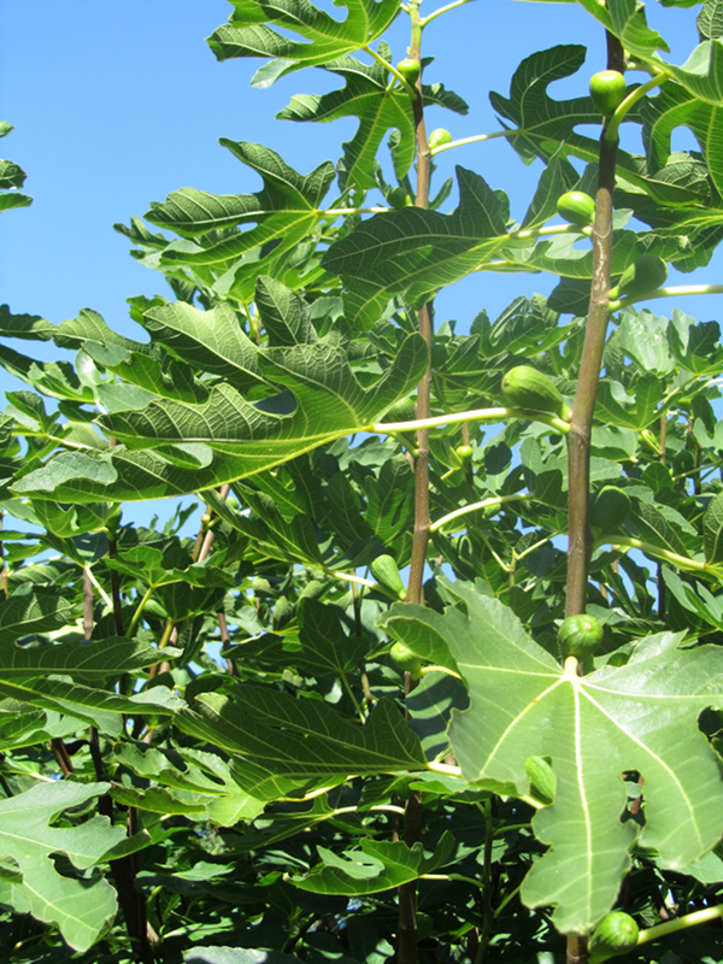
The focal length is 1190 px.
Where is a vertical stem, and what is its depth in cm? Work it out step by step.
Position in the image: (589, 371)
Opposite edges: (570, 612), (613, 39)
Size in the image = √((613 − 570)² + (612 − 39)²) = 575 px
Actual size ≈ 34.3 cm
Depth = focal length × actual size ÷ size in the image = 1190 × 34.3 ÷ 575 = 71.0 cm
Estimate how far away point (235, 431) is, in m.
0.703
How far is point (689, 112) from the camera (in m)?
0.772
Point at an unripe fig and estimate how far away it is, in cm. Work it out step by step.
Position in the image: (533, 392)
Opposite edges: (504, 376), (569, 411)
Size in the image = √((569 − 504)² + (411 − 376)²) = 74 px
Actual size ≈ 4.4 cm
Depth = focal length × actual size ÷ size in the image = 1190 × 4.4 ÷ 74 = 70.8 cm
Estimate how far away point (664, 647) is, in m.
0.664
